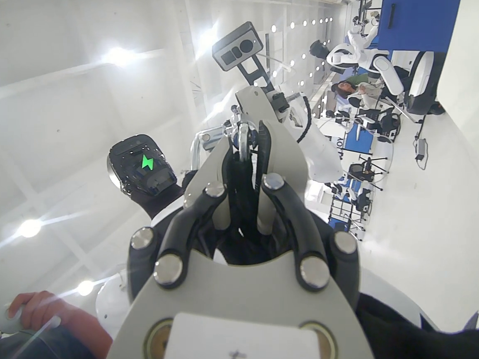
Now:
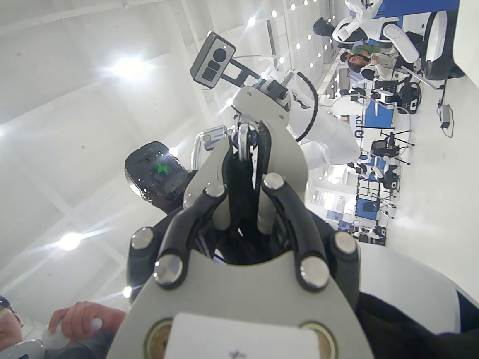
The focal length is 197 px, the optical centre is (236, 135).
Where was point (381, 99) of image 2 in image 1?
[363, 125]
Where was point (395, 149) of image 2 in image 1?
[370, 174]
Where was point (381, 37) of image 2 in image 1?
[370, 67]
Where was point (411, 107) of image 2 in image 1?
[390, 136]
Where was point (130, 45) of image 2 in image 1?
[127, 35]
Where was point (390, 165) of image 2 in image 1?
[364, 188]
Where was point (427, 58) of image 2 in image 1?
[410, 93]
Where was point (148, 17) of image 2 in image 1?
[149, 10]
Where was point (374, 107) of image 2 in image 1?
[356, 131]
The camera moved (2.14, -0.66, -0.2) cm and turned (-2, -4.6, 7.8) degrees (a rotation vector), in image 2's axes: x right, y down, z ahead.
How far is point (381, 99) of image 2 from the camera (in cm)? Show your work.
Same point in image 1: (363, 125)
Lens distortion: small
Corrected for the turn = (363, 125) rotated by (2, 4.6, -7.8) degrees = (384, 98)
Shift in x = 384 - 381 = 3 px, too small to triangulate
Depth ≈ 345.8 cm
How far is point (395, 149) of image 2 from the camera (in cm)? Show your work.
Same point in image 1: (370, 174)
Lens distortion: small
Corrected for the turn = (370, 174) rotated by (2, 4.6, -7.8) degrees = (398, 148)
Shift in x = 398 - 395 = 3 px, too small to triangulate
Depth ≈ 351.1 cm
